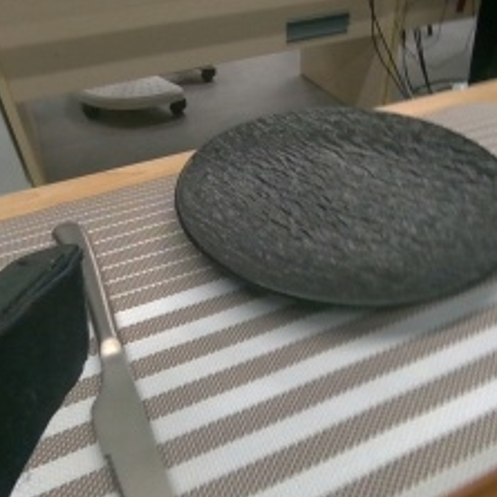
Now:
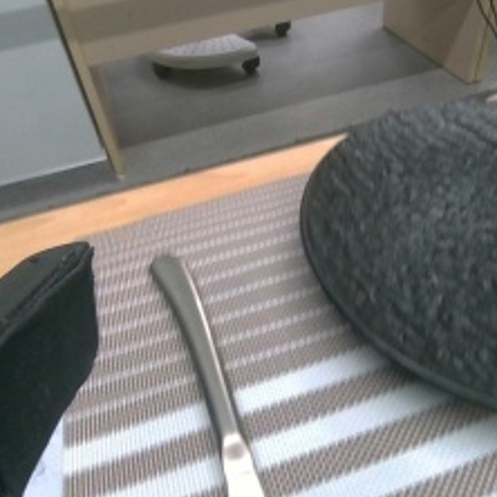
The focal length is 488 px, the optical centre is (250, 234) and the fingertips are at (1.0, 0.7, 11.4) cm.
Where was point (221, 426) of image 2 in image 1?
[102, 336]
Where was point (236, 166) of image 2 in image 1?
[137, 166]
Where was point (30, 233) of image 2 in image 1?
out of view
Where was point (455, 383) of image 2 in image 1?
[297, 292]
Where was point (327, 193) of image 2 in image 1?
[200, 170]
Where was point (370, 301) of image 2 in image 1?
[223, 240]
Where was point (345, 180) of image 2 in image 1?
[216, 161]
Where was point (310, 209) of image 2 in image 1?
[184, 181]
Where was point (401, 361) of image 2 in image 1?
[255, 282]
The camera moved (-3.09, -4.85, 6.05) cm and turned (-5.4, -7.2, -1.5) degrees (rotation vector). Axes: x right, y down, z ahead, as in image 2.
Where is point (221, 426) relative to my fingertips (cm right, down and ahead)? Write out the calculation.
Match in image 1: (102, 336)
Lens distortion: small
Corrected for the turn = (102, 336) rotated by (5.4, 7.2, 1.5) degrees = (167, 284)
Shift in y = 284 - 426 = -142 px
Pixels from centre = 284 - 234 = 50 px
Depth = (focal length * move down - pixels from centre * move ahead) / shift = (488 * (-4.85) - 50 * 6.05) / (-142) = (-2366.8 - 302.5) / (-142) = -2669.3 / (-142) = 18.8 cm
Right of the camera = (x - centre x) * depth / focal length = (221 - 250) * 18.8 / 488 = -1.1 cm
Down from the camera = (y - centre y) * depth / focal length = (426 - 234) * 18.8 / 488 = 7.4 cm
Offset = (right, down, depth) - fingertips = (-1.1, 7.4, 18.8) - (1.0, 0.7, 11.4) = (-2.1, 6.7, 7.4) cm
Between the fingers? no
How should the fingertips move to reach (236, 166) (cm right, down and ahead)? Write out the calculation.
Match in image 1: (137, 166)
Lens distortion: small
Corrected for the turn = (137, 166) rotated by (5.4, 7.2, 1.5) degrees = (201, 118)
Shift in y = 118 - 166 = -48 px
Pixels from centre = 118 - 234 = -116 px
Depth = (focal length * move down - pixels from centre * move ahead) / shift = (488 * (-4.85) - (-116) * 6.05) / (-48) = (-2366.8 - (-701.8)) / (-48) = -1665 / (-48) = 34.7 cm
Right of the camera = (x - centre x) * depth / focal length = (236 - 250) * 34.7 / 488 = -1.0 cm
Down from the camera = (y - centre y) * depth / focal length = (166 - 234) * 34.7 / 488 = -4.8 cm
Offset = (right, down, depth) - fingertips = (-1.0, -4.8, 34.7) - (1.0, 0.7, 11.4) = (-2.0, -5.5, 23.3) cm
Between the fingers? no
